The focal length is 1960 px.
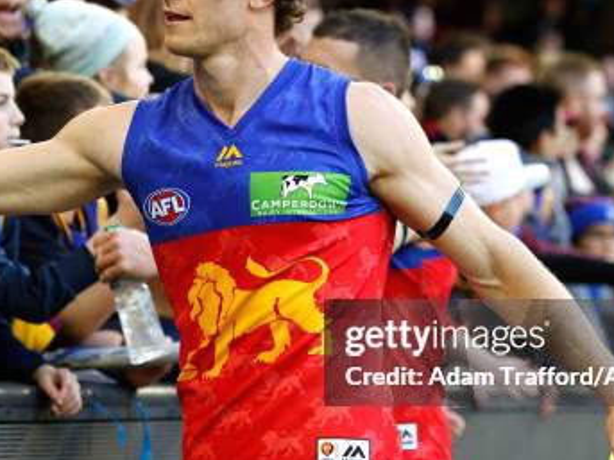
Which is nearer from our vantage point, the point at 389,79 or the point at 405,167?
the point at 405,167

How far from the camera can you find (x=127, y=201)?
6.18 m

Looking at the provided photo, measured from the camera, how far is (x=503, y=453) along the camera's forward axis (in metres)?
8.13

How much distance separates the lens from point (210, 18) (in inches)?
188

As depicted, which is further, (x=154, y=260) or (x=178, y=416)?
(x=178, y=416)

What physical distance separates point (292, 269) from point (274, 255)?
0.05m

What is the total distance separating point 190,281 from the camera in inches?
185

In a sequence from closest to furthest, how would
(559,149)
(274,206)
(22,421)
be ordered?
(274,206) → (22,421) → (559,149)

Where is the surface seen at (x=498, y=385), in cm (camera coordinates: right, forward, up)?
(73, 747, -59)

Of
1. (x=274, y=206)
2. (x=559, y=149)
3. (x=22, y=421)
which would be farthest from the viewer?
(x=559, y=149)

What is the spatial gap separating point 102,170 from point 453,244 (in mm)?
886

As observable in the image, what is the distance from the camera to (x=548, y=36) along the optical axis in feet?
62.5

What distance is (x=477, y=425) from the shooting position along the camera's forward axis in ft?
26.1

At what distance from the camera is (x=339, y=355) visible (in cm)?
465

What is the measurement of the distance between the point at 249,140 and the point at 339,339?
521 millimetres

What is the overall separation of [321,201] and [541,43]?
1482 cm

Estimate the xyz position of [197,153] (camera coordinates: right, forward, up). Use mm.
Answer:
(-262, 4695, 185)

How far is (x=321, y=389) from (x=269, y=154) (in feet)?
1.86

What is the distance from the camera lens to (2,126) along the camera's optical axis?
20.1 ft

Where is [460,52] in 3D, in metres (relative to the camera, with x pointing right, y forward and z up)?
(0.87, 11.09, 1.00)

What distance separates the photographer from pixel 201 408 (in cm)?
467

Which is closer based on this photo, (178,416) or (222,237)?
(222,237)

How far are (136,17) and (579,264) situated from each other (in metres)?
2.12
